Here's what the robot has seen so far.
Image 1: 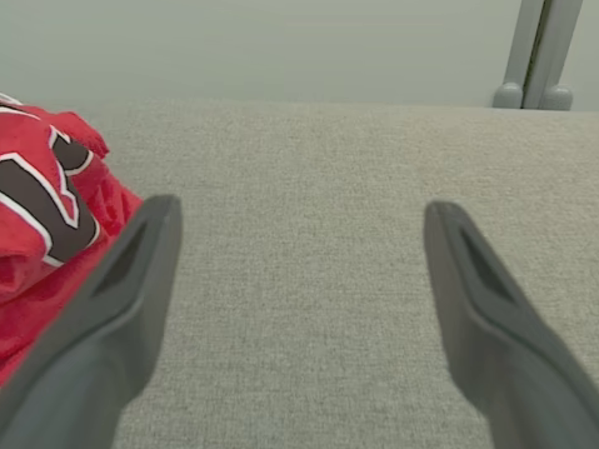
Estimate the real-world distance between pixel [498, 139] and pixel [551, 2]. Roughly 0.469 m
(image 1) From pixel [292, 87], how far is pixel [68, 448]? Roughly 0.803 m
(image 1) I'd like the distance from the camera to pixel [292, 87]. Roughly 0.841 m
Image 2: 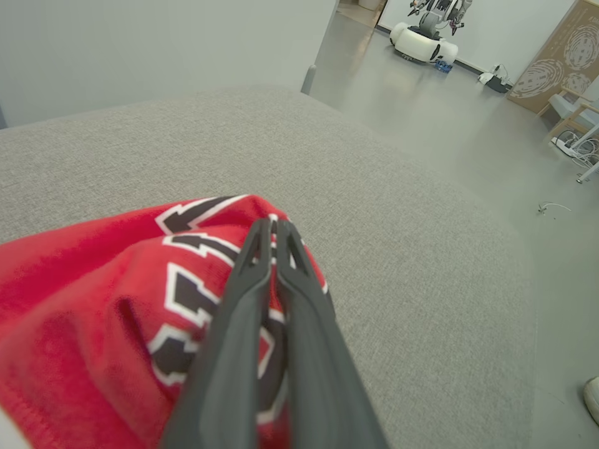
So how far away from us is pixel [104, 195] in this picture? Roughly 0.201 m
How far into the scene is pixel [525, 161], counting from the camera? Roughly 2.134 m
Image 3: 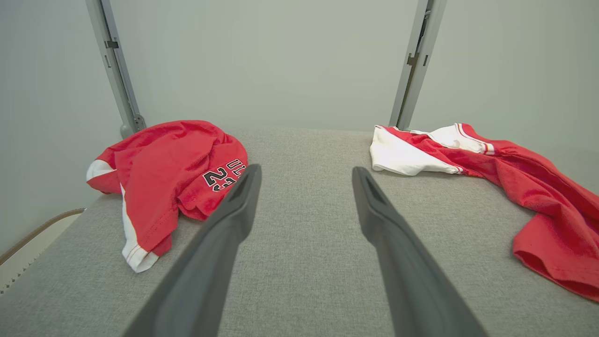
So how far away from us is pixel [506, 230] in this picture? Roughly 0.255 m
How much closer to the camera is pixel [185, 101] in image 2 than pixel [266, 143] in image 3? 0.061 m
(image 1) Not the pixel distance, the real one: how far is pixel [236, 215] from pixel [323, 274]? Roughly 0.064 m
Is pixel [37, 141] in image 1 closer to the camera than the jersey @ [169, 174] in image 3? Yep
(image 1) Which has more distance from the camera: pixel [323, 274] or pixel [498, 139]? Pixel [498, 139]
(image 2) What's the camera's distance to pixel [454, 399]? Roughly 0.205 m
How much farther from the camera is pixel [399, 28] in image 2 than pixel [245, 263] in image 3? 2.774 m
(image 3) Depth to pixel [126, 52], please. Roughly 0.745 m
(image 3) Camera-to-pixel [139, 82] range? Roughly 0.796 m
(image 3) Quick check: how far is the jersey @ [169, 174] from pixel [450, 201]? Roughly 0.354 m
